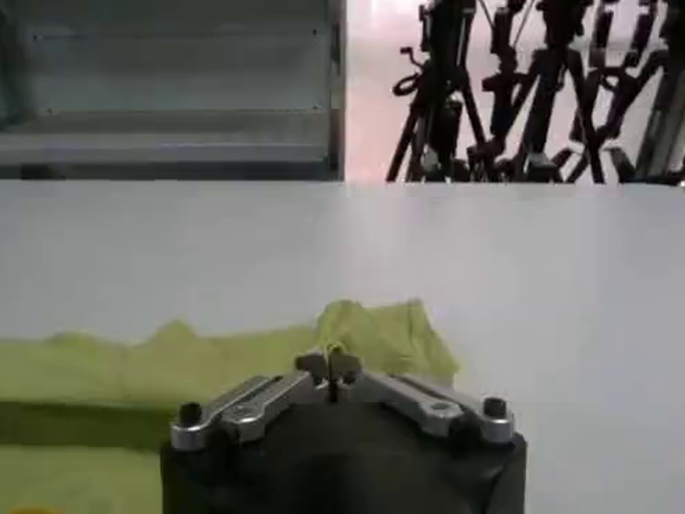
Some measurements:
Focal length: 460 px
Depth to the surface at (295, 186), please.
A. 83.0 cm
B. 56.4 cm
B
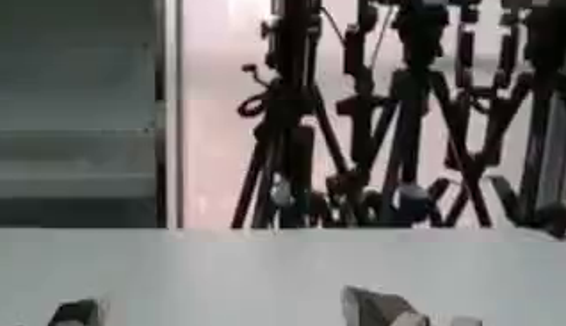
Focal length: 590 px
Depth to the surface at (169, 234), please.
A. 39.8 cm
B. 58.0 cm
B
